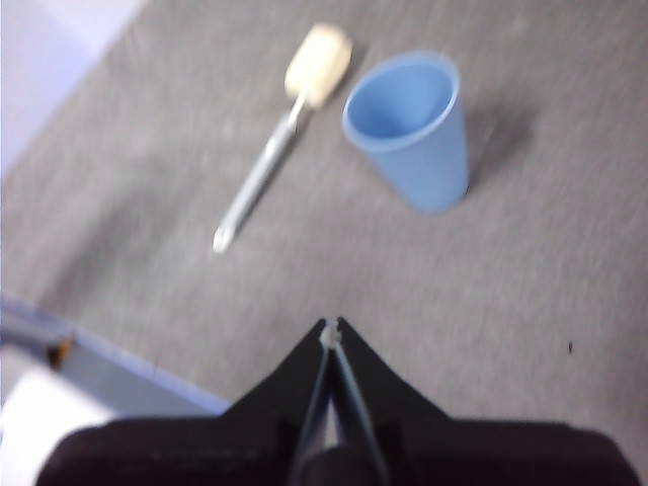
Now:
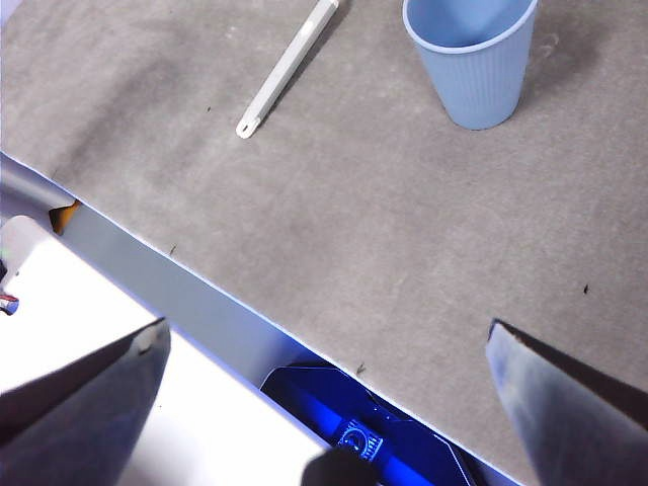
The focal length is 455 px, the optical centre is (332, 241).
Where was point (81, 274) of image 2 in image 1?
[62, 407]
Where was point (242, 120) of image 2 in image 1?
[218, 234]
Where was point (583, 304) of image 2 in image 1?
[570, 363]
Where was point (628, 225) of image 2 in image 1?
[595, 278]
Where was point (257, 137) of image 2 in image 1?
[233, 247]
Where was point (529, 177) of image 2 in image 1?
[492, 247]
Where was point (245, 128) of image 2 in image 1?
[221, 240]
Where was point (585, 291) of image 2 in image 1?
[570, 350]
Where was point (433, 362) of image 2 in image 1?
hidden
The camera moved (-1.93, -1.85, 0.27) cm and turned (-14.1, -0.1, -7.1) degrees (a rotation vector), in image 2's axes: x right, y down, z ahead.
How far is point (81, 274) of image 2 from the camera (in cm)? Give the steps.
Same point in image 1: (62, 407)
Lens distortion: small
Corrected for the turn = (62, 407) rotated by (14.1, 0.1, 7.1) degrees = (65, 256)
Disparity in y = 256 - 274 = -18 px
Pixels from centre = 256 - 241 = 15 px
Depth = (focal length · move down - pixels from centre · move ahead) / disparity = (455 · (-1.85) - 15 · 0.27) / (-18) = (-841.75 - 4.05) / (-18) = -845.8 / (-18) = 47.0 cm
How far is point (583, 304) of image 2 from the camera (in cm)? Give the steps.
Same point in image 1: (570, 363)
Lens distortion: small
Corrected for the turn = (570, 363) rotated by (14.1, 0.1, 7.1) degrees = (552, 276)
Disparity in x = 552 - 583 = -31 px
Pixels from centre = 552 - 332 = 220 px
Depth = (focal length · move right - pixels from centre · move ahead) / disparity = (455 · (-1.93) - 220 · 0.27) / (-31) = (-878.15 - 59.4) / (-31) = -937.55 / (-31) = 30.2 cm
